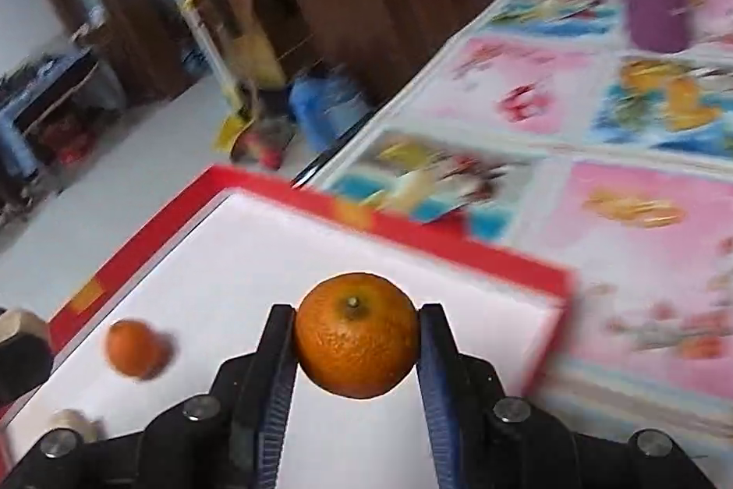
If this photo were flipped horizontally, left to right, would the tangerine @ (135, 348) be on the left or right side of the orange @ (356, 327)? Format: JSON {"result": "right"}
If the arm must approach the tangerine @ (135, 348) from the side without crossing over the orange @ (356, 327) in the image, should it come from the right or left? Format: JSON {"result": "left"}
